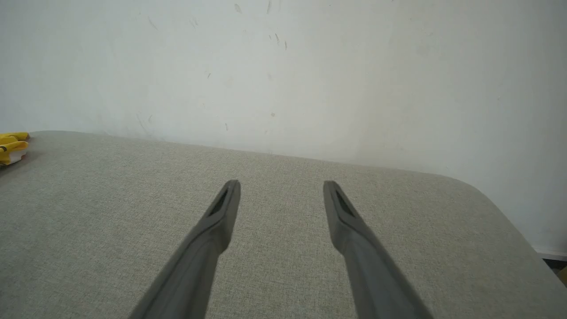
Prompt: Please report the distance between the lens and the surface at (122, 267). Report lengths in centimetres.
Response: 21.8 centimetres.

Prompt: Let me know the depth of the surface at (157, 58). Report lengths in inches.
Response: 19.7 inches.

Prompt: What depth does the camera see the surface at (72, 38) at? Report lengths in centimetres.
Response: 51.5 centimetres.

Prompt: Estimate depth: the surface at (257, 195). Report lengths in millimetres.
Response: 318 millimetres.

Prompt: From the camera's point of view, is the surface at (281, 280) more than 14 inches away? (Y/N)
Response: N.

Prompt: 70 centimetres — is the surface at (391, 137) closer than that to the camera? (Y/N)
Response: Y.

